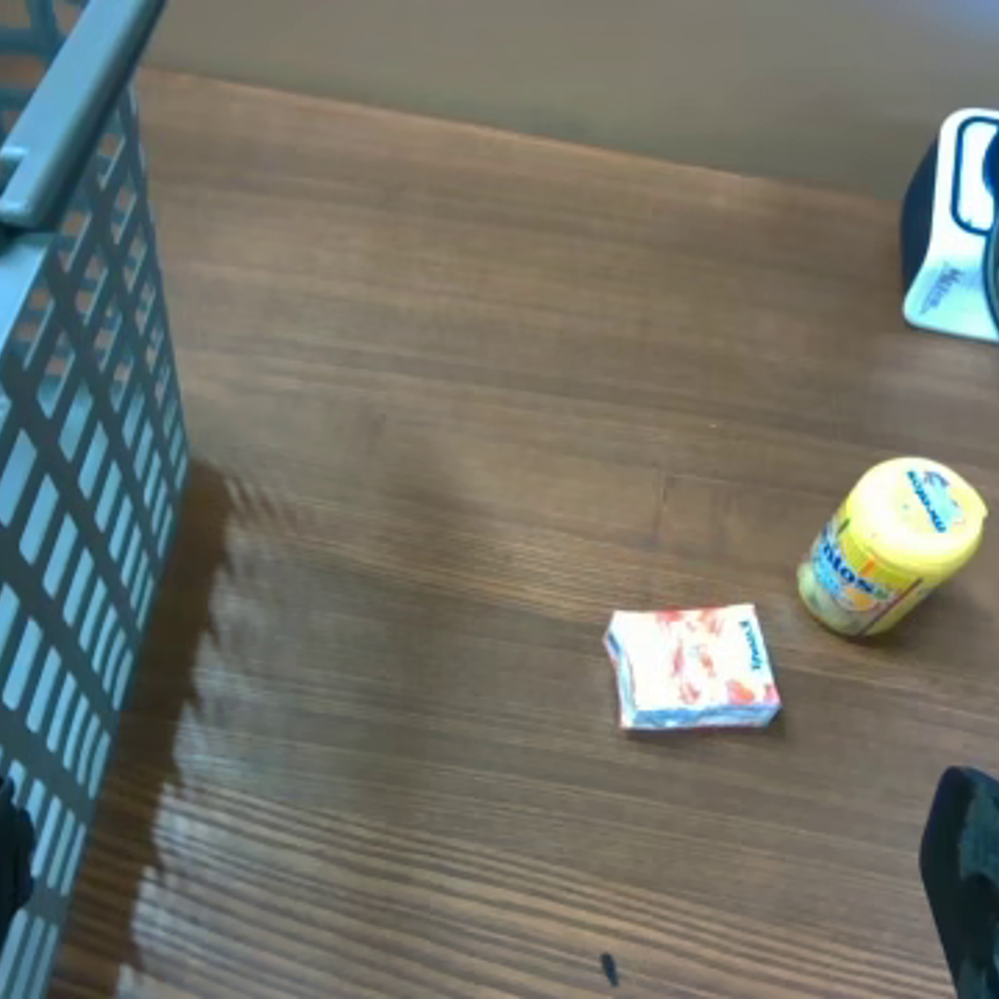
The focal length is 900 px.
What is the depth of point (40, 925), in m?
0.313
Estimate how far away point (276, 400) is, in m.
0.522
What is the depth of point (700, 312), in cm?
58.0
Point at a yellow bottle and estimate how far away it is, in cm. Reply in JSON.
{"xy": [897, 542], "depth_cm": 39.5}
